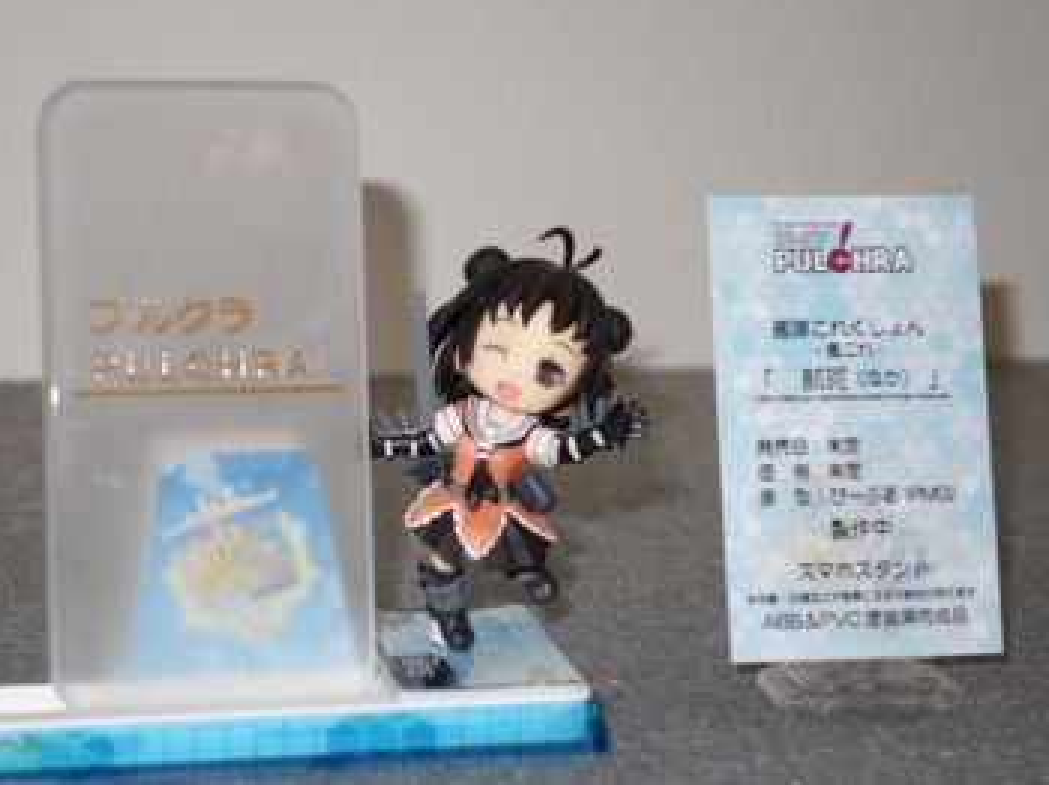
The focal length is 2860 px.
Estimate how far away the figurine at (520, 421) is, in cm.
55.7
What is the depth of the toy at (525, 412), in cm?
55.7
